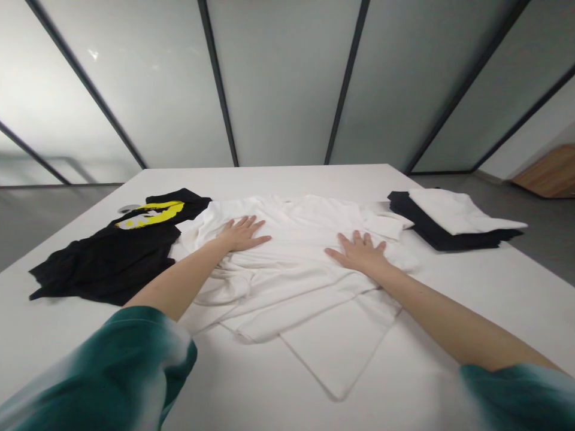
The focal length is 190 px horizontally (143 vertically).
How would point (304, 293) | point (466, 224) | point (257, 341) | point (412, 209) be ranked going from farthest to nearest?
1. point (412, 209)
2. point (466, 224)
3. point (304, 293)
4. point (257, 341)

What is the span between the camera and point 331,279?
382mm

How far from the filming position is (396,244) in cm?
48.0

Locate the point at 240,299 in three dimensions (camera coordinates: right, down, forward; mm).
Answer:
(-87, 203, 333)

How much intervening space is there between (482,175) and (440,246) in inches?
132.86

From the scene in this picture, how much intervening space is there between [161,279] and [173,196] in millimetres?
503

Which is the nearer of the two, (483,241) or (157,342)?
(157,342)

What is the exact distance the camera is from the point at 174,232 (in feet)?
1.605

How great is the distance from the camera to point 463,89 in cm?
172.5

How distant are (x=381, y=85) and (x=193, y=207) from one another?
6.675ft

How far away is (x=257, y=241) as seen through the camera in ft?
1.558

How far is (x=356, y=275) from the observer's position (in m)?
0.389

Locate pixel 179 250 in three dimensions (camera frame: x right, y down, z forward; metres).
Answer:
(-0.270, 0.117, 0.443)

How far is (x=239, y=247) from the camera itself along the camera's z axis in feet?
1.467

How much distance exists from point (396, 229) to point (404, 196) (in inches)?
6.29

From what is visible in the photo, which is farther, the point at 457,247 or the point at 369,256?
the point at 457,247

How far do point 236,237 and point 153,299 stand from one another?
0.231 m

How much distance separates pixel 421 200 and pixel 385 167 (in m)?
0.425

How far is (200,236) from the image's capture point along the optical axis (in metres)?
0.458

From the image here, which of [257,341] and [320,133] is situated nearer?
[257,341]

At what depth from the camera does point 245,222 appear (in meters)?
0.534

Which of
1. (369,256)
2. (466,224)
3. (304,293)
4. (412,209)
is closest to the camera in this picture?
(304,293)

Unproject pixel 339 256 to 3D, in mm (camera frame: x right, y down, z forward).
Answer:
(116, 124, 430)
